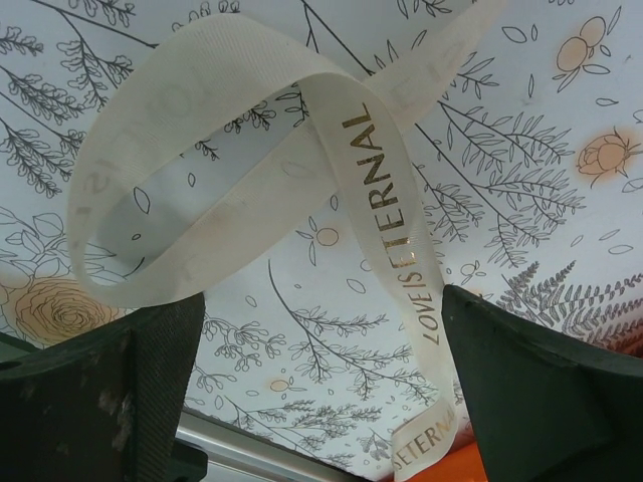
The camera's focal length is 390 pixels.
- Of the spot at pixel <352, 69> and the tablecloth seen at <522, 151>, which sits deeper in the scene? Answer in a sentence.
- Out of the spot at pixel <352, 69> and the tablecloth seen at <522, 151>, the one further from the camera is the tablecloth seen at <522, 151>.
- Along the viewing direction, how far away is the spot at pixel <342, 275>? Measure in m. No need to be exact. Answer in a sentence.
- The spot at pixel <342, 275> appears at a camera distance of 0.16m.
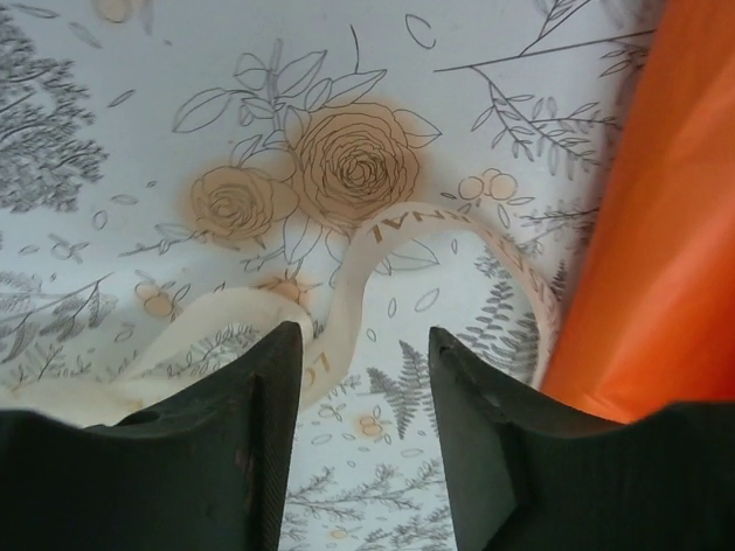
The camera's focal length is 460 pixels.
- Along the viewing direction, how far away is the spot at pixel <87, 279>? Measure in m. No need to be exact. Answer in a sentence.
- The spot at pixel <87, 279> appears at a camera distance of 0.16m.
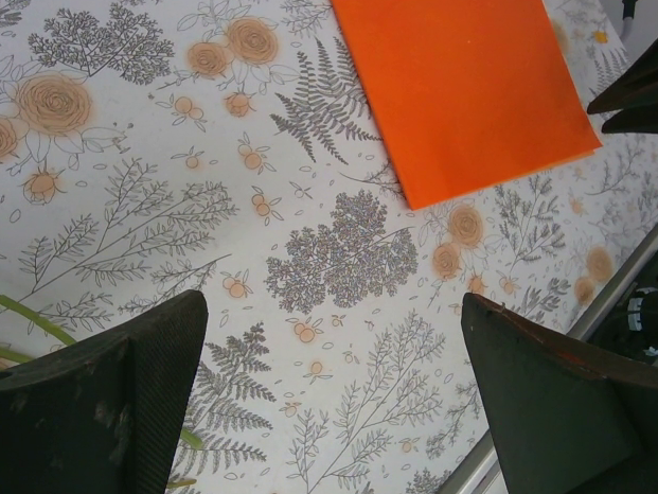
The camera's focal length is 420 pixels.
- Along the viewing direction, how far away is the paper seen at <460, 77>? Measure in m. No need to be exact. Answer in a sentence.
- The paper seen at <460, 77> appears at a camera distance of 0.40m.
